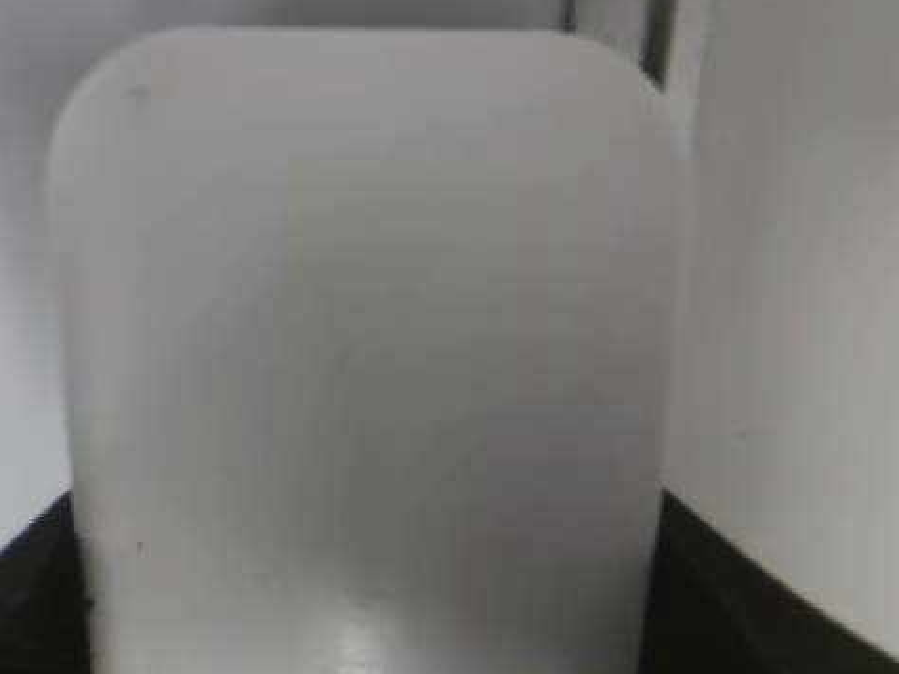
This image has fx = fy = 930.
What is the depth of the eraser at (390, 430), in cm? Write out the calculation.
Real size ≈ 6.0 cm
Edges: (69, 430), (663, 430)
Size in pixels = 663 − 69 = 594 px
Distance = focal length × real size ÷ size in pixels = 930 × 6.0 ÷ 594 = 9.4 cm
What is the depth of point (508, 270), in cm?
8.8
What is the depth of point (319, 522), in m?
0.095
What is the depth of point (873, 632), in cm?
18.8
